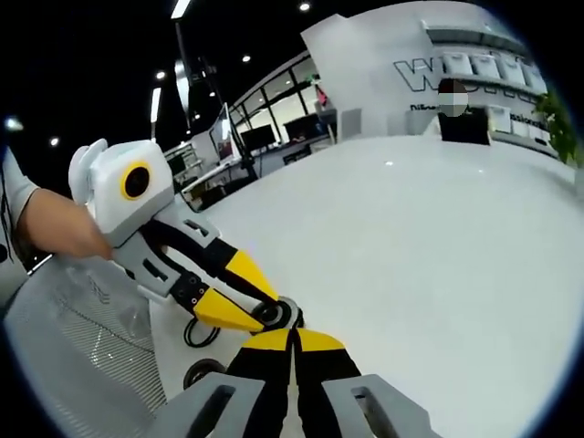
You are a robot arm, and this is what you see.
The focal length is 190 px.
<question>How far back from the lens is point (250, 164) in m? Tell me briefly.</question>
<answer>Point (250, 164) sits 0.82 m from the camera.</answer>
<question>Next, the distance between point (172, 88) and point (294, 90). Use m. Tell me briefly.</question>
<answer>Taking depth into account, point (172, 88) and point (294, 90) are 2.22 m apart.</answer>
<question>Point (348, 272) is how far from the camera in m? Tell me briefly.</question>
<answer>Along the camera's viewing axis, point (348, 272) is 0.17 m out.</answer>
<question>Depth estimate for point (294, 90), please. Use m. Tell me briefly.</question>
<answer>The range from the camera to point (294, 90) is 2.92 m.</answer>
<question>Which of these two is further from the camera: point (356, 119), point (172, 88)? Tell me briefly.</question>
<answer>Comparing point (172, 88) and point (356, 119), the more distant object is point (172, 88).</answer>
<question>which of point (253, 221) and point (356, 149) does the camera see from farther away
Tell me briefly.</question>
<answer>Comparing point (356, 149) and point (253, 221), the more distant object is point (356, 149).</answer>
<question>Straight-line distance, point (253, 221) to point (356, 149) in m? Tell me briefly.</question>
<answer>The real-world distance between point (253, 221) and point (356, 149) is approximately 0.60 m.</answer>
